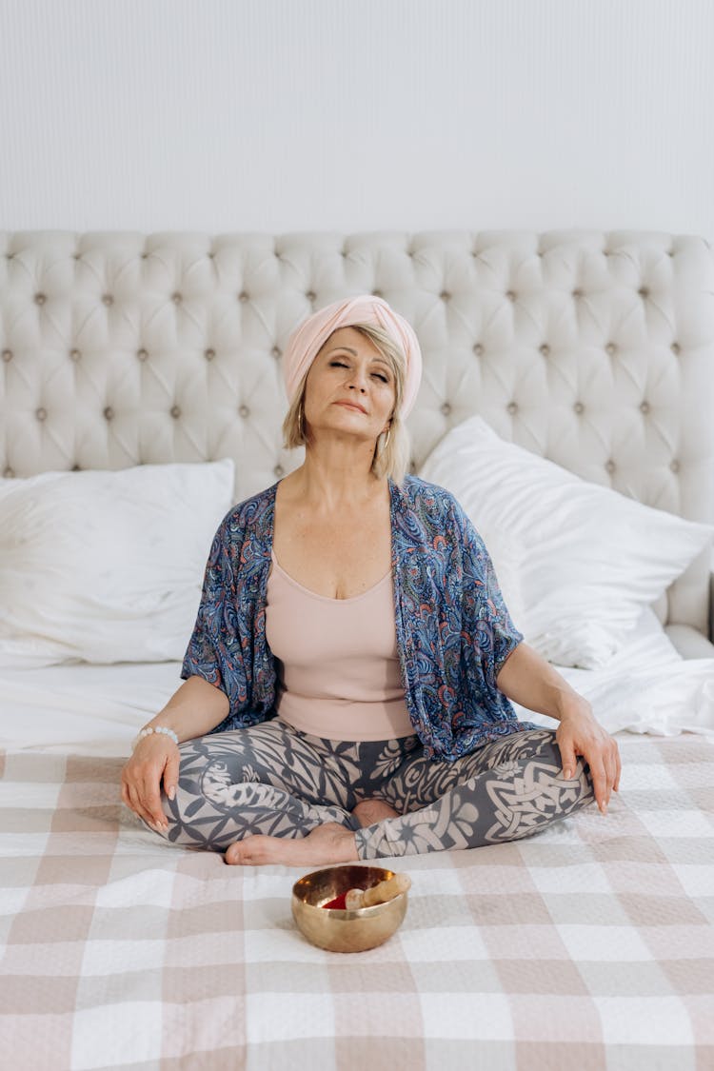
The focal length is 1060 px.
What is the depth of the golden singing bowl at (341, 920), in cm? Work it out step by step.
Endpoints: (291, 909), (407, 909)
Real size ≈ 13.6 cm
Size in pixels = 407 - 291 = 116 px
Distance from the camera = focal length × real size / size in pixels = 1060 × 13.6 / 116 = 124.3 cm
